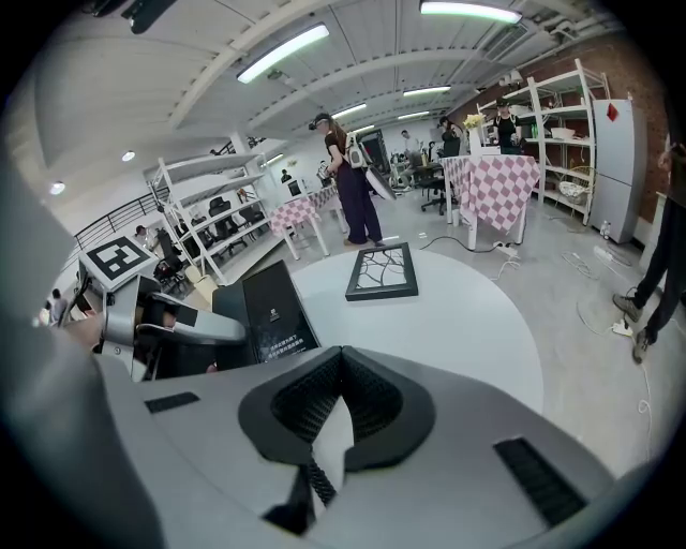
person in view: yes
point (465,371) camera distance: 0.12 m
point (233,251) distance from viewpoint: 3.33 m
